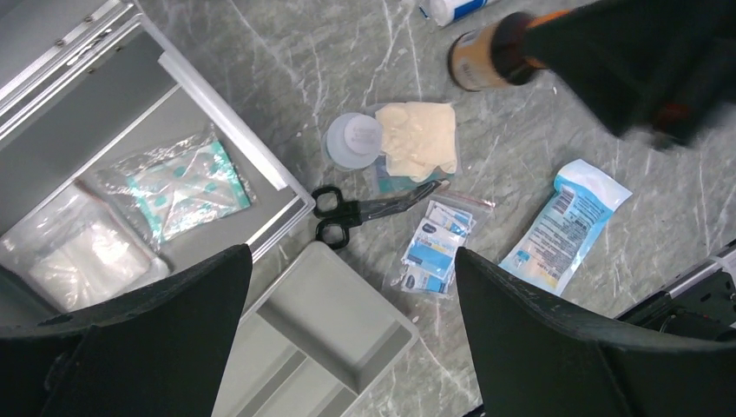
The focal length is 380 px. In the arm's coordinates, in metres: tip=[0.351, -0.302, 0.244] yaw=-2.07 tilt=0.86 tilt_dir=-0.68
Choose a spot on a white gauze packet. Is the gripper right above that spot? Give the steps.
White gauze packet: at (542, 261)
Going straight down, the gripper lands at: (314, 217)
Offset right in the picture ≈ 0.250 m
Offset up in the picture ≈ -0.047 m
Picture right, in the arm's axes = (cos(yaw), sin(yaw)) = (cos(-2.07), sin(-2.07)) = (-0.479, -0.878)
Picture up, in the arm's axes = (-sin(yaw), cos(yaw)) = (0.878, -0.479)
Move = offset right × picture right + offset up × picture up = 0.250 × (-0.479, -0.878) + (-0.047) × (0.878, -0.479) = (-0.161, -0.197) m
Goal = tip + move = (0.351, -0.302) + (-0.161, -0.197) = (0.190, -0.499) m
Length of the move = √((-0.161)² + (-0.197)²) = 0.254 m
Lined up (within 0.02 m)? 0.254 ≥ 0.02, so no
